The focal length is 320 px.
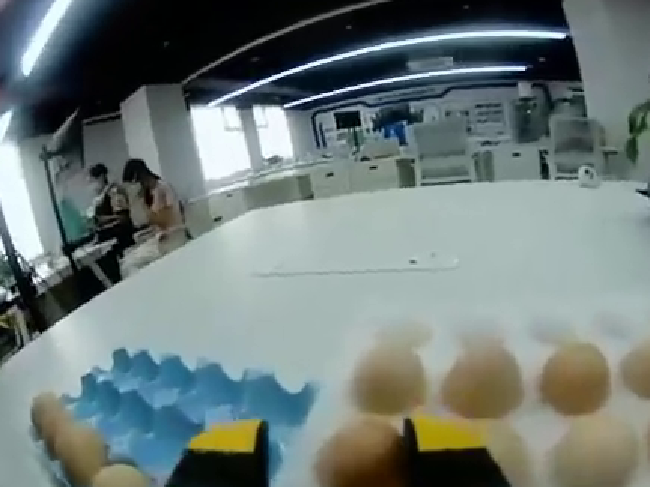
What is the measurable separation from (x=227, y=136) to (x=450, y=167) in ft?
14.896

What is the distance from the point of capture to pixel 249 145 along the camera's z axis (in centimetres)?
573.5

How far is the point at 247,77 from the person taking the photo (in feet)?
15.667

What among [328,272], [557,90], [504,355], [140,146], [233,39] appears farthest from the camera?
[557,90]

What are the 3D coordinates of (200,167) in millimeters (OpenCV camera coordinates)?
(-1843, -1159, 4375)

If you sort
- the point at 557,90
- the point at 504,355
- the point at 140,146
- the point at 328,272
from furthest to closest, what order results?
1. the point at 557,90
2. the point at 140,146
3. the point at 328,272
4. the point at 504,355

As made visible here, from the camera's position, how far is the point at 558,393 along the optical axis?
0.105 metres

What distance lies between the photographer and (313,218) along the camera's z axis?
2.578 ft

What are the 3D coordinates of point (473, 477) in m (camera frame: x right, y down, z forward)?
(0.038, 0.060, 0.058)

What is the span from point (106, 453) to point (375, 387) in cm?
16.3

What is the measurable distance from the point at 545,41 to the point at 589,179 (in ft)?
18.807

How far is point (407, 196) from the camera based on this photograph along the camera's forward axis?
0.818 m

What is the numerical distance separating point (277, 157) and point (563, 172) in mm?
5069

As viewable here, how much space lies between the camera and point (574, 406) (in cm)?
9.7

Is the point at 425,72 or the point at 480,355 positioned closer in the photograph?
the point at 480,355

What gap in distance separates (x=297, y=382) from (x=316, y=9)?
13.054ft

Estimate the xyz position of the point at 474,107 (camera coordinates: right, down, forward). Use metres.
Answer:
(3.044, -2.907, 5.616)

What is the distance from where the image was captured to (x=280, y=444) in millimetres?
130

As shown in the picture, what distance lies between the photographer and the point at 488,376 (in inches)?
4.82

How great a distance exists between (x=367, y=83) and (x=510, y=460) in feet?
21.428

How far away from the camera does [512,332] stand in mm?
169

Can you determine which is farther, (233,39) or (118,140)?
(118,140)

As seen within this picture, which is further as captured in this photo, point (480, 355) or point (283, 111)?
point (283, 111)
